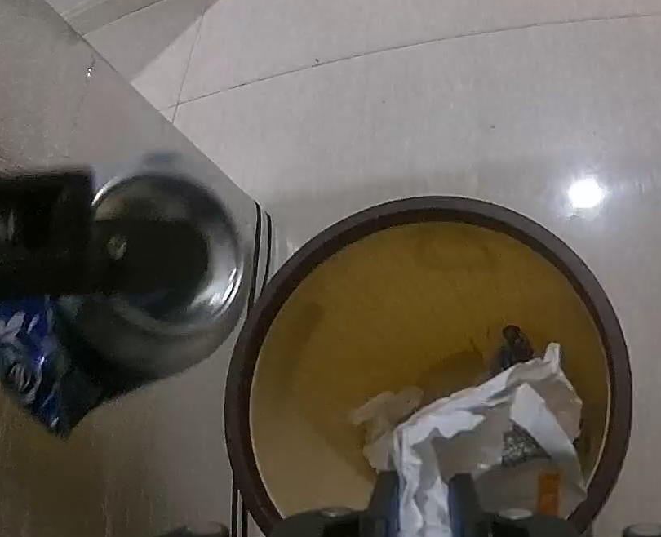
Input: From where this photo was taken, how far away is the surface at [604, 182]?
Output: 610 mm
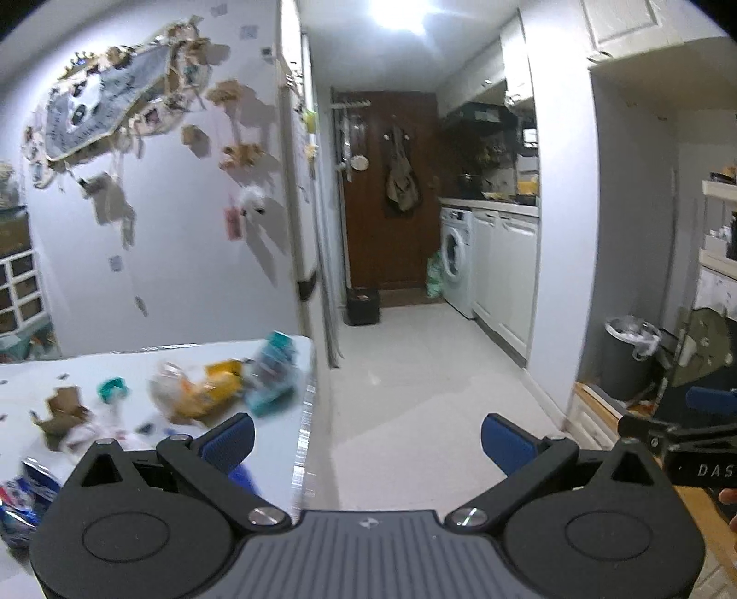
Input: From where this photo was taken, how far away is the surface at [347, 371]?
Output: 2001 mm
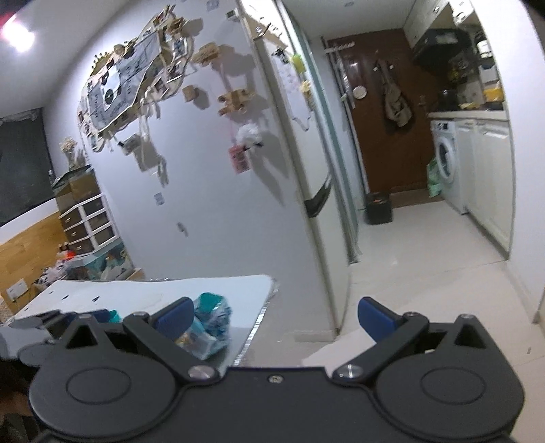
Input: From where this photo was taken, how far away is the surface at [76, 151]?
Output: 1129 mm
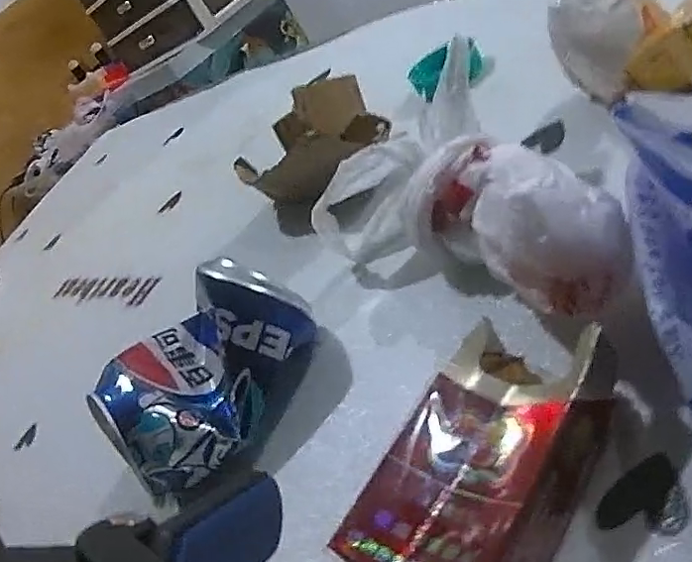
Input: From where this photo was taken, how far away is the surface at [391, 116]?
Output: 491 mm
